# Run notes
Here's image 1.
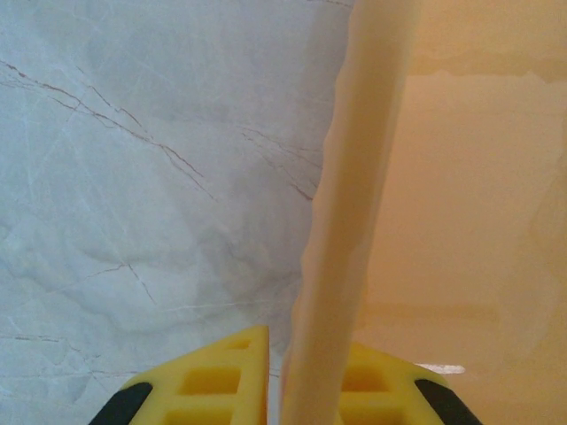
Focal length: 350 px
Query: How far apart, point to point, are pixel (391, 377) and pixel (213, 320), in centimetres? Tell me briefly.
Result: approx 7.0 centimetres
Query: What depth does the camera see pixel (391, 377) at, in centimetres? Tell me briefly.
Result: Roughly 6.4 centimetres.
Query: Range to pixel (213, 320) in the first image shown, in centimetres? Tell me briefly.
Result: About 11.9 centimetres from the camera.
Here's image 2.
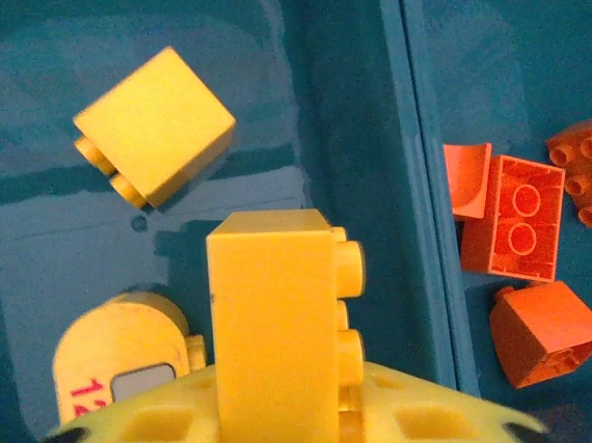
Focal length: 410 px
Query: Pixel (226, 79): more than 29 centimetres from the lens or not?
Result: no
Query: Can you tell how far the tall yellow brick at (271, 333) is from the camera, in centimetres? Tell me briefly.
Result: Close to 6.4 centimetres.
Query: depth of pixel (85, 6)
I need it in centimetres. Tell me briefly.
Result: 15.0 centimetres.
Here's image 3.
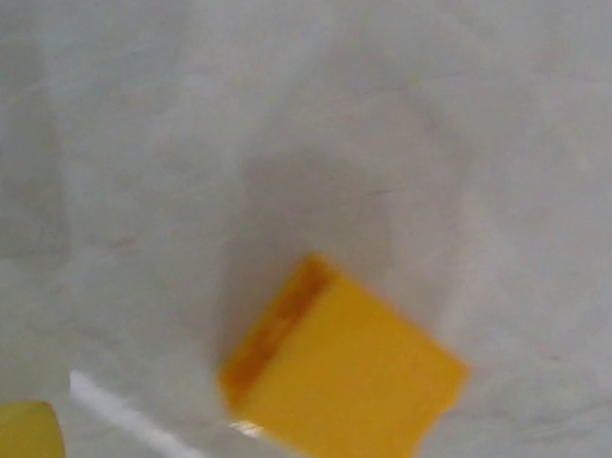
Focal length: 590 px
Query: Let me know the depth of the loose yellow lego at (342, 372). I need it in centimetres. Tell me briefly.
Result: Close to 10.6 centimetres.
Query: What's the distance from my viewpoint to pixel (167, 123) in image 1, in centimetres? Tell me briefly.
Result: Somewhere near 11.4 centimetres.
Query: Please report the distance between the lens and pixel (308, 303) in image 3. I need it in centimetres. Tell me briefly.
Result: 10.4 centimetres.
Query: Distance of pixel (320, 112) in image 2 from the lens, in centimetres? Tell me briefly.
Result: I'd say 16.0 centimetres.
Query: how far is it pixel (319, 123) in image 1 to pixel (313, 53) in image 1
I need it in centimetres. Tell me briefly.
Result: Close to 2.3 centimetres.
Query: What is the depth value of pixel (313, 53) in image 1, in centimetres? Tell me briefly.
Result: Pixel (313, 53) in image 1 sits about 11.2 centimetres away.
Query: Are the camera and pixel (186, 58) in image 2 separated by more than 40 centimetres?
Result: no
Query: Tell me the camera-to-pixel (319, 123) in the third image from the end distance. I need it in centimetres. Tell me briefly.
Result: About 11.4 centimetres.
